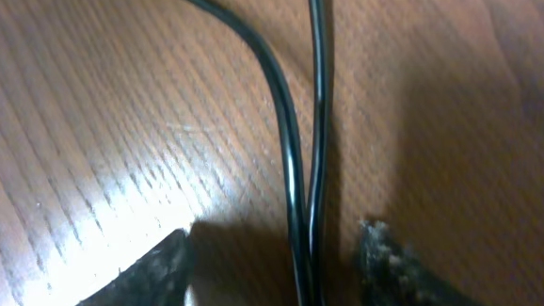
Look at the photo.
- What's the depth of the spot at (520, 166) in this frame in mm?
- Approximately 103 millimeters
- What is the distance between the camera and the spot at (213, 217) in mm?
- Approximately 101 millimeters
- the depth at the spot at (528, 278) in mm?
- Approximately 100 millimeters
- Does the spot at (389, 217) sit beyond the 300 millimeters mark from the camera?
- No
- From the camera, how far is the spot at (321, 265) in mm?
- Approximately 100 millimeters
- Compute the norm of the vector from the spot at (174, 199) to the spot at (520, 166). [mm]
- Approximately 116 millimeters
- Find the real distance, not the image one, between the spot at (321, 265) and the spot at (292, 97). [mm]
- Approximately 56 millimeters
- camera to the spot at (292, 97) distance pls
[mm]
- Approximately 105 millimeters
